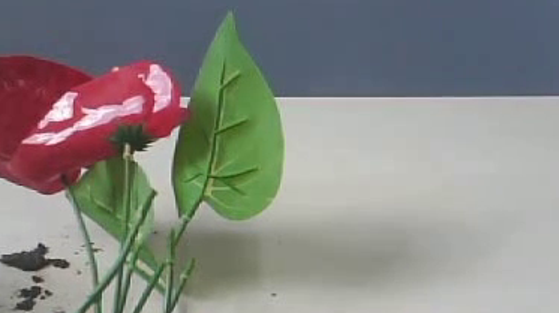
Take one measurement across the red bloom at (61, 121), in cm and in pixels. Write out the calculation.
True size ≈ 7.8 cm
Endpoints: (57, 190), (65, 66)
Size in the image = √((65 − 57)² + (190 − 66)²) = 124 px
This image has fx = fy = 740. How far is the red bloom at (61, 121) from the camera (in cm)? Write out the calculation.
Depth = focal length × true size / size in the image = 740 × 7.8 / 124 = 46.5 cm
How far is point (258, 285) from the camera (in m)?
0.463
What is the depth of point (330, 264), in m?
0.485
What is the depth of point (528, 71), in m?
1.071
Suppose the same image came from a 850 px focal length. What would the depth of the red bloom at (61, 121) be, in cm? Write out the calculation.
Depth = focal length × true size / size in the image = 850 × 7.8 / 124 = 53.5 cm
